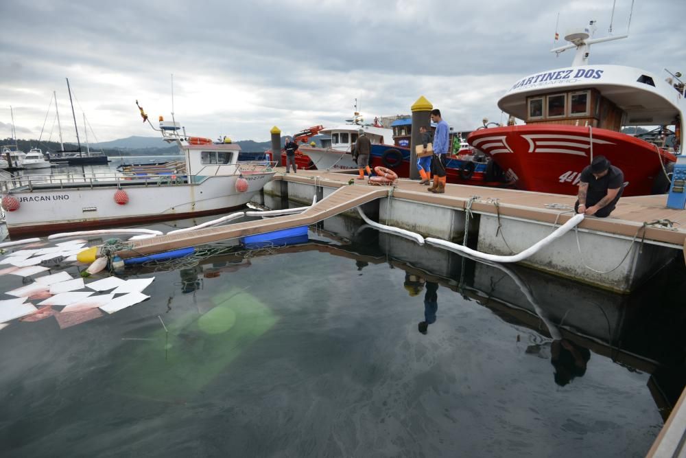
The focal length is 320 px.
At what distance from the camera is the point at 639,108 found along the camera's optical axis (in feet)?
35.4

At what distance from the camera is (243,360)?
3.66 m

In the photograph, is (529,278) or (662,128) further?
(662,128)

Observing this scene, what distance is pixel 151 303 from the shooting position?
495 centimetres

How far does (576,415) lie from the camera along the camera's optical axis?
116 inches

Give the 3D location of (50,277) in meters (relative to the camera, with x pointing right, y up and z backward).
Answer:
(-5.30, -0.87, -5.86)

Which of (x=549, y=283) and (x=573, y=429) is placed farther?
(x=549, y=283)

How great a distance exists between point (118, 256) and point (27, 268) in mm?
1826

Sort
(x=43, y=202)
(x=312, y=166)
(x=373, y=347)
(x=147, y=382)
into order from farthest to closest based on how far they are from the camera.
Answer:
(x=312, y=166) → (x=43, y=202) → (x=373, y=347) → (x=147, y=382)

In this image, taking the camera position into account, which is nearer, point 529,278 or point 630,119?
point 529,278

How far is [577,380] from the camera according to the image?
3428mm

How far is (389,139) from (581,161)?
1369 centimetres

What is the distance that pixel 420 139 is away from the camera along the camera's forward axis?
10375 mm

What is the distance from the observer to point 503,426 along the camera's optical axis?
281 centimetres

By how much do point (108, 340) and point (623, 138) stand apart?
36.3ft

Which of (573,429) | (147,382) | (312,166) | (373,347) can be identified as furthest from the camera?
(312,166)

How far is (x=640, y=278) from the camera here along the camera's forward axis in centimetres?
541

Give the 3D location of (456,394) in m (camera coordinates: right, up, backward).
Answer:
(1.11, -1.62, -3.17)

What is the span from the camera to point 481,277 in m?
6.12

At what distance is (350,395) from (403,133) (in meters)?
18.6

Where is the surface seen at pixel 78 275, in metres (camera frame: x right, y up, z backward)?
(-4.85, -0.84, -5.94)

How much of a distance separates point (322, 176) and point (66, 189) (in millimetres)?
8949

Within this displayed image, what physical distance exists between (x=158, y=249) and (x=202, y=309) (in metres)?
2.67
